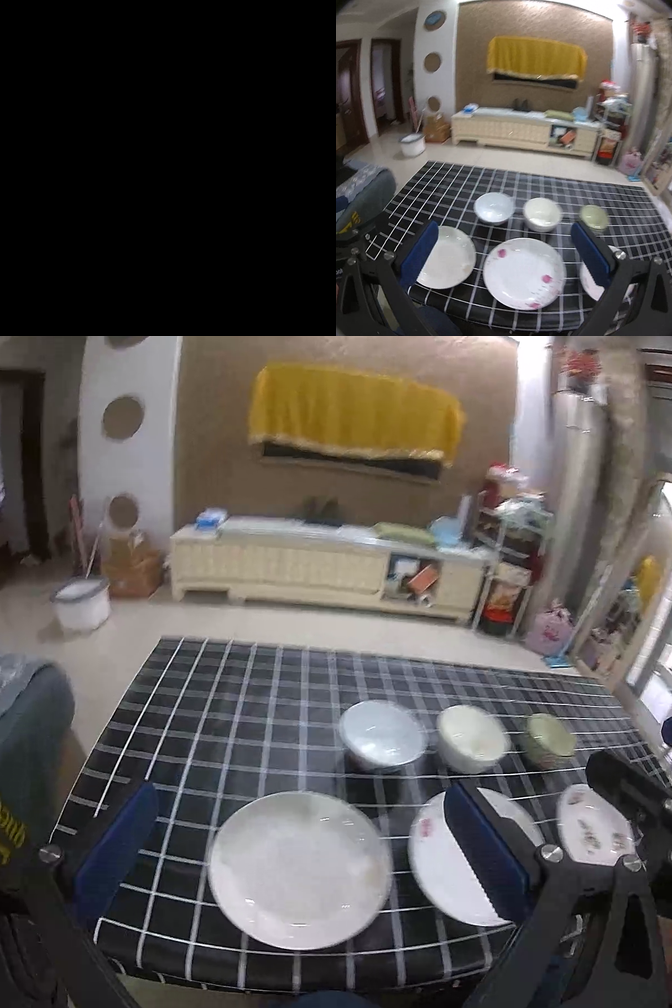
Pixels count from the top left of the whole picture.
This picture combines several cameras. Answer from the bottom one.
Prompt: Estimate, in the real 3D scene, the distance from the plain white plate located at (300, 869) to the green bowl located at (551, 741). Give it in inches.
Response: They're about 17.6 inches apart.

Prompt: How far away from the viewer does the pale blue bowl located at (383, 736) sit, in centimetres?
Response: It's 47.9 centimetres away.

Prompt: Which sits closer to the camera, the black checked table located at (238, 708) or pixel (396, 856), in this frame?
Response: Closer: pixel (396, 856)

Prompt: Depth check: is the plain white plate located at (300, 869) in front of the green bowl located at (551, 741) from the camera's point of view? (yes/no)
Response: Yes.

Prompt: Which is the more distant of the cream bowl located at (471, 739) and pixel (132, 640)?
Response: I'd go with pixel (132, 640).

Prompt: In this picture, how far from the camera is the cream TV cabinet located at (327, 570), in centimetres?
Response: It's roughly 171.0 centimetres from the lens.

